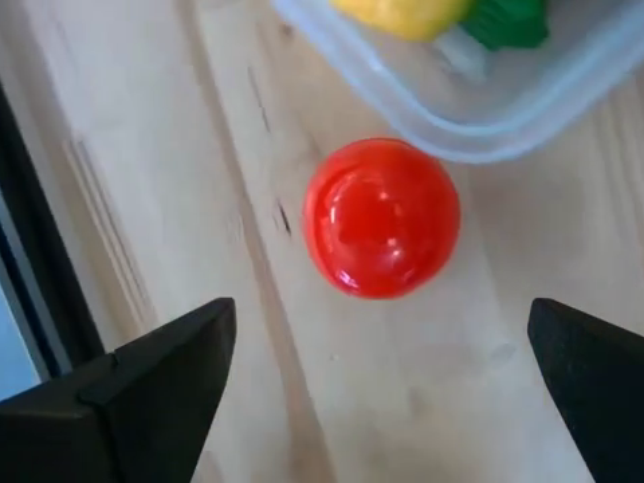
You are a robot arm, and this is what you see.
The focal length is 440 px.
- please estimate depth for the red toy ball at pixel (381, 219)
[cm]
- I'd say 13.4 cm.
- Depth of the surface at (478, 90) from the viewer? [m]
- It's about 0.154 m away.
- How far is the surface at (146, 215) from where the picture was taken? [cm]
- It's about 19.7 cm away.
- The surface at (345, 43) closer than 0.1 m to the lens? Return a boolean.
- false
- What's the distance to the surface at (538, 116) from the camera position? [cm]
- It's roughly 15.1 cm from the lens.
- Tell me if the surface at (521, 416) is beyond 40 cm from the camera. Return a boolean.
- false
